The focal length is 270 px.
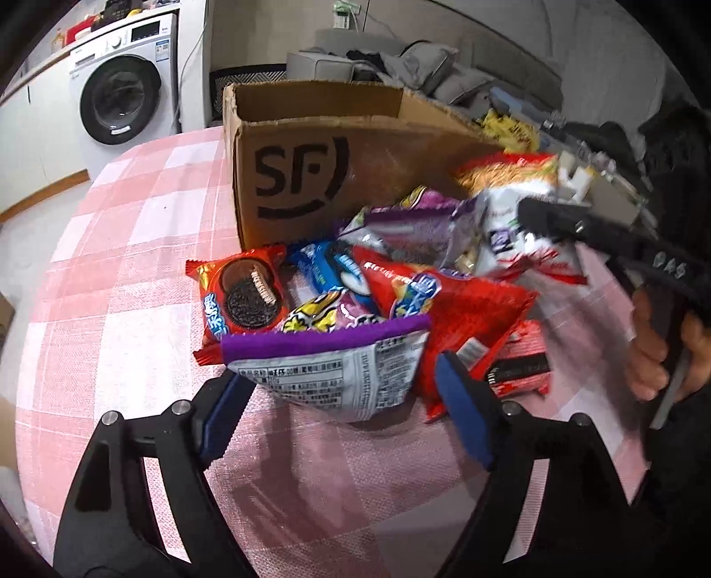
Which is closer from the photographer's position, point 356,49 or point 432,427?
point 432,427

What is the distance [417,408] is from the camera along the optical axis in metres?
0.196

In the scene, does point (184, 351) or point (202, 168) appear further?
point (202, 168)

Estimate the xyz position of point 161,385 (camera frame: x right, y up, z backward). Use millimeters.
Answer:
(-151, -86, -174)

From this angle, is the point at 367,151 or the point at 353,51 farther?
the point at 353,51

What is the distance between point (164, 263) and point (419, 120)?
0.393 m

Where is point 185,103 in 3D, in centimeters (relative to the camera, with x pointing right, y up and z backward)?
(-118.7, 130.5, -145.1)

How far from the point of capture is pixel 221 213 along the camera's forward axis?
318mm

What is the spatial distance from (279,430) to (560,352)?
0.313m

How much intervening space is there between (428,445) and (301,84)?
1.441 ft

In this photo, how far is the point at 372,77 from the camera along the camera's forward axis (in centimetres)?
161.8

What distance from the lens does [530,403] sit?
0.199 m

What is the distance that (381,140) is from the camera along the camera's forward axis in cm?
19.8

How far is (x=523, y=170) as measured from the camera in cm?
20.9

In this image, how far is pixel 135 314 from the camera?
0.683ft

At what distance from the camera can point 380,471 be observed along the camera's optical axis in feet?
0.529

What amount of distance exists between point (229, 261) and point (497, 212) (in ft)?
0.767

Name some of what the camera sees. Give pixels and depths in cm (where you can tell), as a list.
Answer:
- purple bag [329, 365]
- table [133, 231]: 27.7 cm
- box [311, 178]: 20.4 cm
